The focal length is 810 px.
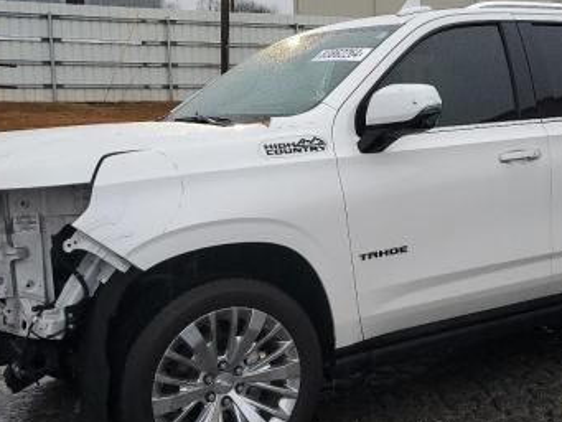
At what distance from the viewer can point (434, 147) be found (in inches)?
141

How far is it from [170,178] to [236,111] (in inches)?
39.6

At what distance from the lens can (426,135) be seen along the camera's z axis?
360 cm

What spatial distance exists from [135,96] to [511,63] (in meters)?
17.7

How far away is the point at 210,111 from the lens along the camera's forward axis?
4.19 meters

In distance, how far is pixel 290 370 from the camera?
10.8 ft

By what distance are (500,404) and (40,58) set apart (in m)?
17.8

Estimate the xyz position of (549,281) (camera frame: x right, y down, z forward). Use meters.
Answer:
(1.35, 0.35, 3.97)

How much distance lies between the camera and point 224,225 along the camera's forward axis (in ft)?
10.1

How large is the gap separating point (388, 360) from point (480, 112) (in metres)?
1.26

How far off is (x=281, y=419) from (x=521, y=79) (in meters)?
2.05

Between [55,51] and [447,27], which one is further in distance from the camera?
[55,51]

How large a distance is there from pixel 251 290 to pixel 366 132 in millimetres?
838

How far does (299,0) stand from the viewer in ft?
129

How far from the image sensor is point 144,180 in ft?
9.76

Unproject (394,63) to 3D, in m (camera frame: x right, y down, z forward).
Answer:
(0.51, -0.66, 3.65)

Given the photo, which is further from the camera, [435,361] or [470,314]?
[435,361]

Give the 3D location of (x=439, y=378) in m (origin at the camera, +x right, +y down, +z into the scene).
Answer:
(0.88, 0.93, 4.42)

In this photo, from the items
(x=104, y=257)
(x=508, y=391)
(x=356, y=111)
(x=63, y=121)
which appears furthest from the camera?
(x=63, y=121)

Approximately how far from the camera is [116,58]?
2051 cm

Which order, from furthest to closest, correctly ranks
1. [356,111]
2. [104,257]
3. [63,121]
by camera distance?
1. [63,121]
2. [356,111]
3. [104,257]

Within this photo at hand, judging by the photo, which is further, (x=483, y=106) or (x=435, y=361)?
(x=435, y=361)

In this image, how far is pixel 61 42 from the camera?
20.0 meters
